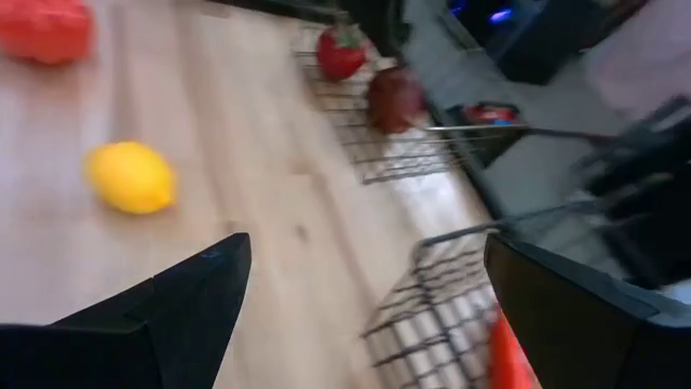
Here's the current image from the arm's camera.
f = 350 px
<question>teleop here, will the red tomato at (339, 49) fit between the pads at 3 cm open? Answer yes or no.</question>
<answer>No</answer>
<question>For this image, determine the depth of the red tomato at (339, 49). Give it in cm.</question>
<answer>45.4 cm</answer>
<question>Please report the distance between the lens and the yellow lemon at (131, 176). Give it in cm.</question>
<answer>25.6 cm</answer>
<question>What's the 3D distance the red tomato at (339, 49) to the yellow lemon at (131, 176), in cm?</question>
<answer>30.2 cm</answer>
